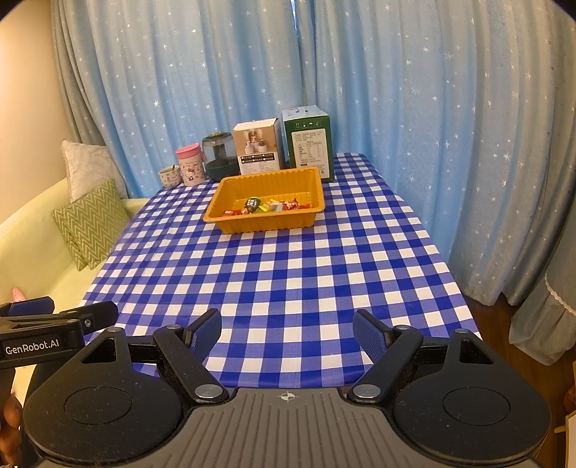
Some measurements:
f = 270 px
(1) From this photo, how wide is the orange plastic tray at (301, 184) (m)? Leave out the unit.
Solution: 0.276
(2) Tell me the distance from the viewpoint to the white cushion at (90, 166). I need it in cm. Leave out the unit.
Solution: 120.7
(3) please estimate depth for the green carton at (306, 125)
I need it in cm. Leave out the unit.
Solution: 68.3
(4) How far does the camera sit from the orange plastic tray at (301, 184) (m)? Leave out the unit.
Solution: 0.729
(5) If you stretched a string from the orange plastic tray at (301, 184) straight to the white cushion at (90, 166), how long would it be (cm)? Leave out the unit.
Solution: 131.3
